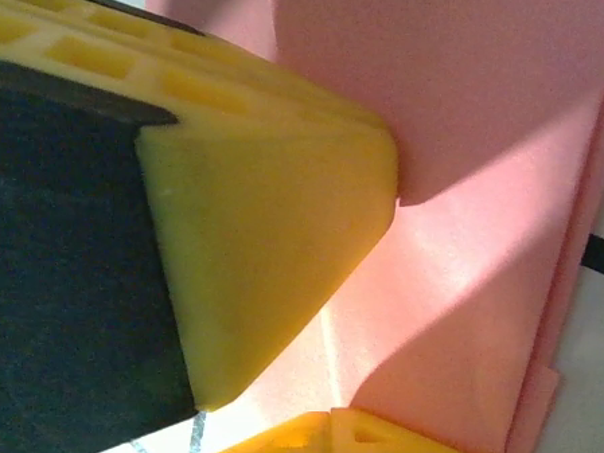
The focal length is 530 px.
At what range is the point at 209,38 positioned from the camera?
88 millimetres

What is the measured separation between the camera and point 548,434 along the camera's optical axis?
0.069m

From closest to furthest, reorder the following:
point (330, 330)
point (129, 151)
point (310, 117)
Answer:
1. point (129, 151)
2. point (310, 117)
3. point (330, 330)

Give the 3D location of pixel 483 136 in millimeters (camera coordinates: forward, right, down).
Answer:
(70, 24, -12)

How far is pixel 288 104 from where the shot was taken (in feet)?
0.225

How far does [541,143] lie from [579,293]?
0.019 meters

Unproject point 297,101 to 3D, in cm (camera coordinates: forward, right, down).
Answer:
(7.2, -0.1, -1.7)

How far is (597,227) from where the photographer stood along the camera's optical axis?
6.2cm

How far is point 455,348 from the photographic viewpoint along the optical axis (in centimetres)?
7.7

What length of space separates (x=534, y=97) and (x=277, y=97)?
32 mm

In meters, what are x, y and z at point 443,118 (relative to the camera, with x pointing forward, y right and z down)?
(0.074, 0.020, -0.015)

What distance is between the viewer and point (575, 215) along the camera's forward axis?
63 millimetres

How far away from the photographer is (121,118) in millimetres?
45

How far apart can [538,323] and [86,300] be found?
54 millimetres

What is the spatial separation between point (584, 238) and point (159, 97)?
0.051m

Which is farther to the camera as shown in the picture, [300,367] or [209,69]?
[300,367]

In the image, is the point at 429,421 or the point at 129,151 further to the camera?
the point at 429,421

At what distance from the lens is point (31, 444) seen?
0.193ft

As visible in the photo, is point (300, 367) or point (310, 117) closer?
point (310, 117)

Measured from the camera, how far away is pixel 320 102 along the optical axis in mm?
76

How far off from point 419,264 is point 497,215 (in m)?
0.014

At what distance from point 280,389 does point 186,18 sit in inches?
3.01

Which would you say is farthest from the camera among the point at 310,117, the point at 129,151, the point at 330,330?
the point at 330,330
